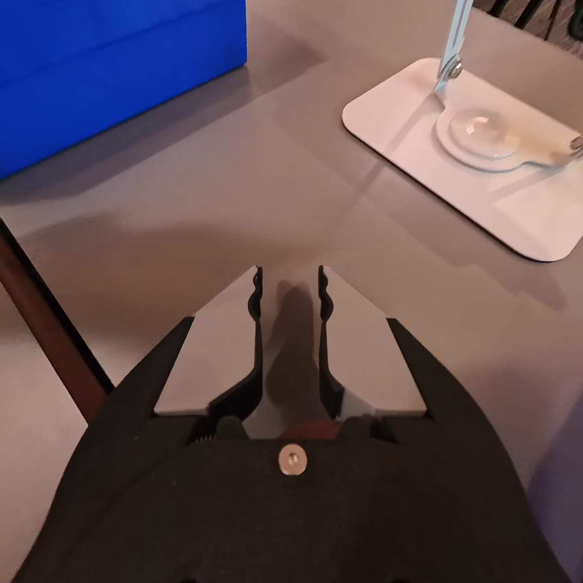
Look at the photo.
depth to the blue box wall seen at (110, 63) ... 18.7 centimetres
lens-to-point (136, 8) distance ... 17.5 centimetres
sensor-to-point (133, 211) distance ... 19.0 centimetres
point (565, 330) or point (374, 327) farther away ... Point (565, 330)
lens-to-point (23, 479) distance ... 12.7 centimetres
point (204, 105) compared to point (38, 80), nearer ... Point (38, 80)
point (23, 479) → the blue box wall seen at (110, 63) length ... 27.9 centimetres
